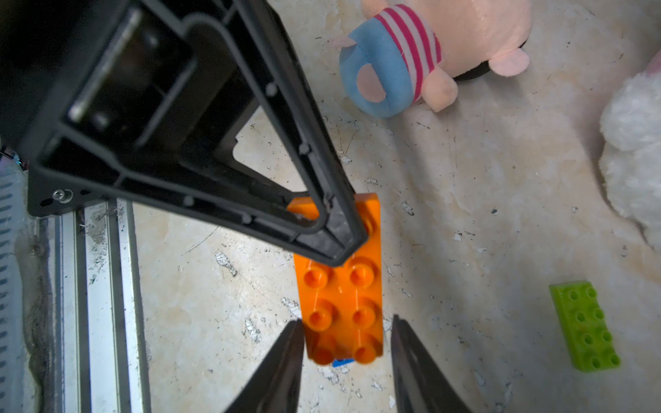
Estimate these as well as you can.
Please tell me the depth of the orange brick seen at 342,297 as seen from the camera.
7.8 cm
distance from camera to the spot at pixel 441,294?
20.8 cm
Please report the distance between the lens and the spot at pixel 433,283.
21.1 cm
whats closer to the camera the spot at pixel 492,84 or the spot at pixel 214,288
The spot at pixel 214,288
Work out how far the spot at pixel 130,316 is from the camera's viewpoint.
20.7 cm
